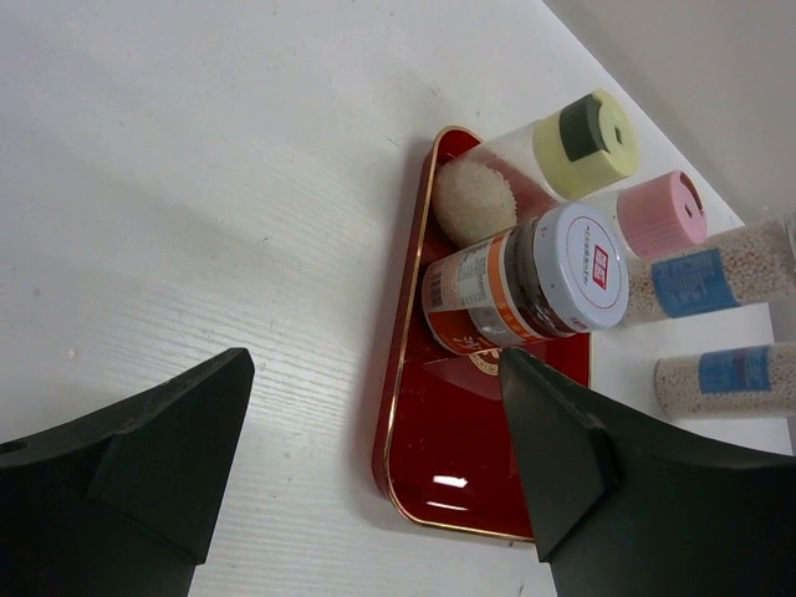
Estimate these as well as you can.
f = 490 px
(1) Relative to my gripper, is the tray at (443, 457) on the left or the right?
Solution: right
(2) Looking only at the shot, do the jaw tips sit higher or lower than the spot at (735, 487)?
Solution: higher
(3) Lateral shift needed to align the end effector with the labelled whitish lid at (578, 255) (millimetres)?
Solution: right by 91
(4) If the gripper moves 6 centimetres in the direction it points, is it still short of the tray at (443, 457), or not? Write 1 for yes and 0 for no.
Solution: 0
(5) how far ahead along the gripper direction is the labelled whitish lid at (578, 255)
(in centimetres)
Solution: 7.4
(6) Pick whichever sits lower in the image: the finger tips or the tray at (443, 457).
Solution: the tray at (443, 457)
